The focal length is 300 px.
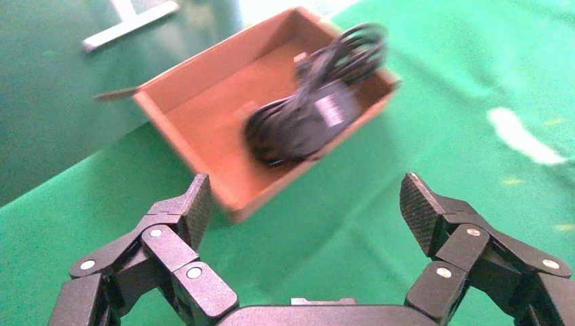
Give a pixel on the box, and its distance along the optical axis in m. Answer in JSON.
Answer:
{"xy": [203, 129], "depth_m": 0.364}

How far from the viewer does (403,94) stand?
40.4 centimetres

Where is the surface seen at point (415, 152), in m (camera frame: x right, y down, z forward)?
(0.157, -0.017, 0.363)

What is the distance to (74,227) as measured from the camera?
1.010 ft

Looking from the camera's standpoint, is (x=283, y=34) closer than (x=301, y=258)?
No

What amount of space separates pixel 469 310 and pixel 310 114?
24.9 centimetres

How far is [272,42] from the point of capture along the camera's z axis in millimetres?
413

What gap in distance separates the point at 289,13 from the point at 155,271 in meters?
0.381

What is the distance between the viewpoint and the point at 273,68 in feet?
1.350

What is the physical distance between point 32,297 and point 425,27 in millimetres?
603

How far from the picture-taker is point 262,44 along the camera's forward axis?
40.4cm

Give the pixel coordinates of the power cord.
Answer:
(318,109)

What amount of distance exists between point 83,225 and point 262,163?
0.660 feet

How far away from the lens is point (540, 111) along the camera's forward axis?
0.393 meters

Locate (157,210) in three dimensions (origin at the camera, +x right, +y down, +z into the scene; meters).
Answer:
(-0.054, 0.018, 0.121)

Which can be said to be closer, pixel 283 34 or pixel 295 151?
pixel 295 151

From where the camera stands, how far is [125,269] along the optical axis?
0.311ft

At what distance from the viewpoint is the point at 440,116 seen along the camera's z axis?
38.8 centimetres
